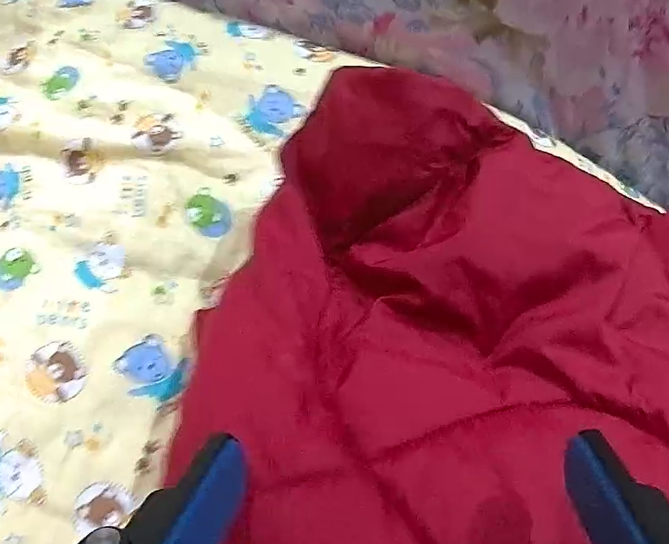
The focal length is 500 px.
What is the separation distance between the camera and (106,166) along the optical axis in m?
0.31

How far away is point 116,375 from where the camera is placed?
0.24 metres

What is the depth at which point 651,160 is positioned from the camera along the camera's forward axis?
0.39m

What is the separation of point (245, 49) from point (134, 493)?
30.4 centimetres

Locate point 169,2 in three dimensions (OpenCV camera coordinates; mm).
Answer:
(-140, -217, 357)

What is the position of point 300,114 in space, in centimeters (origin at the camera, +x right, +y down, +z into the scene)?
(-2.6, -11.0, 34.5)

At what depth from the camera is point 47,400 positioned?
0.712ft

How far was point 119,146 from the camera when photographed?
311 millimetres

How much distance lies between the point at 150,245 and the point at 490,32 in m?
0.29

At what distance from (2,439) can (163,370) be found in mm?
96

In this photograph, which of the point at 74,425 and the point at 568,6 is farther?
the point at 568,6

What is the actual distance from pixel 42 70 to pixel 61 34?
3.6 centimetres

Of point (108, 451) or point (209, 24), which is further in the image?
point (209, 24)

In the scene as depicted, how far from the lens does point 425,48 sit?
0.37m

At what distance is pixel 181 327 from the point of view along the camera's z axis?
27.6cm

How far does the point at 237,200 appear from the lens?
12.62 inches

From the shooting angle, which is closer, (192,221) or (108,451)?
(108,451)

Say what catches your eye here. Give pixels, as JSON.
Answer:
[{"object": "folded red quilted jacket", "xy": [518, 398]}]
